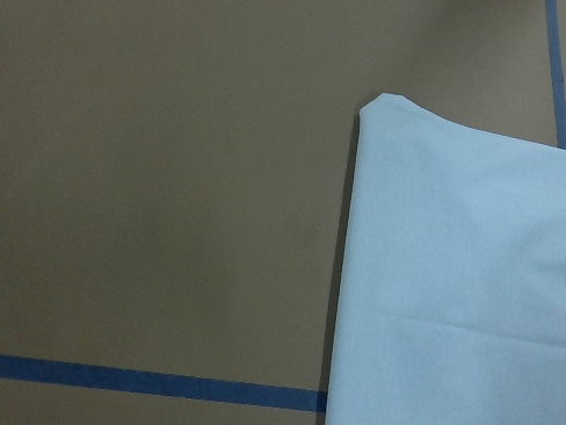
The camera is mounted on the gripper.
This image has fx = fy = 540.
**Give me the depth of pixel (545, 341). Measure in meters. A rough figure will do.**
0.31

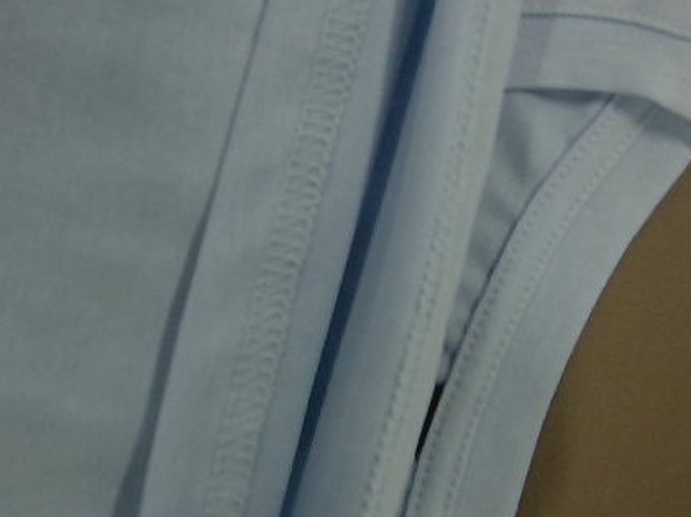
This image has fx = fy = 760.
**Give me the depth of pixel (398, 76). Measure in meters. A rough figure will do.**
0.15

